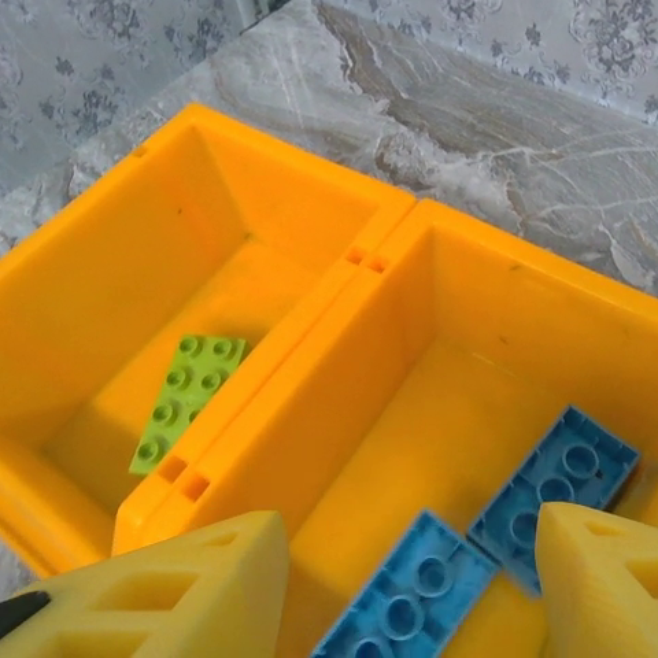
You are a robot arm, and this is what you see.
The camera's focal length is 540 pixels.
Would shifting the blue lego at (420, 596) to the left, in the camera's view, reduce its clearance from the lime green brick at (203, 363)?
yes

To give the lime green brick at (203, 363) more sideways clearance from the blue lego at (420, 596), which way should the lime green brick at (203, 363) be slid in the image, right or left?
left

